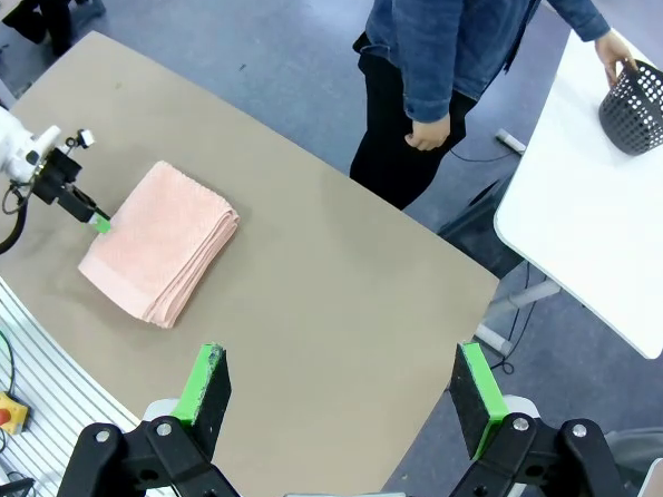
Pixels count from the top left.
From the look of it, pixel column 123, row 206 is 0.67 meters from the camera.
Pixel column 36, row 494 and pixel column 118, row 10 differ in depth, and the closer of them is pixel column 36, row 494.
Comparing pixel column 59, row 50 and pixel column 559, row 33, the more distant object is pixel column 559, row 33.
Pixel column 8, row 132 sits 0.46 meters from the camera.
The distance from pixel column 498, row 119 to pixel column 8, row 132 is 2.20 meters.
Relative to the camera, pixel column 498, row 119 sits at a depth of 2.04 meters.
